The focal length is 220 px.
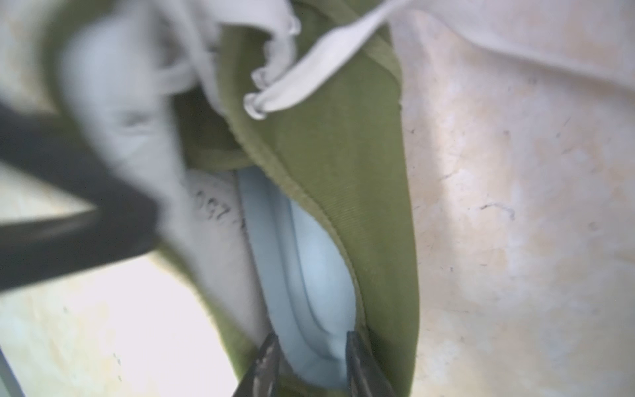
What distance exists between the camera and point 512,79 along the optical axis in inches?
4.41

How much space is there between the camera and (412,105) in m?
0.12

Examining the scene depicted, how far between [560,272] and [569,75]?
3.59 inches

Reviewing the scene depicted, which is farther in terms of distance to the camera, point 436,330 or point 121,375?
point 121,375

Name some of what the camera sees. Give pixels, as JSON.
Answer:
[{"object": "pale blue insole", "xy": [310, 262]}, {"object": "olive shoe", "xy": [361, 179]}]

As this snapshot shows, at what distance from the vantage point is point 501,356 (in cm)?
12.1

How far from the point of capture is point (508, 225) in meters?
0.12

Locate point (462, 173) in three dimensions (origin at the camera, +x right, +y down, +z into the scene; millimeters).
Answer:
(79, -18, 118)

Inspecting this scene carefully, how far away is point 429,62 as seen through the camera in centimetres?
11.7

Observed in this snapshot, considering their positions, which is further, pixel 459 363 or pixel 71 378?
pixel 71 378

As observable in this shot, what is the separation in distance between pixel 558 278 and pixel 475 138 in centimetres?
7.9

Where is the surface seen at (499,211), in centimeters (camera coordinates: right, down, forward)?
(9.8, 0.1, 11.7)

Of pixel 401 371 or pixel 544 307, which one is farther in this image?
pixel 544 307

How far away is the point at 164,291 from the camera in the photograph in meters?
0.15

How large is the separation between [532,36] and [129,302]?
0.28 m

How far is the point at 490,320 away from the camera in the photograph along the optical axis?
0.12m

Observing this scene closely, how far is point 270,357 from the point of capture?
0.08 m

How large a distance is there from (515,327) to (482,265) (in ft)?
0.11
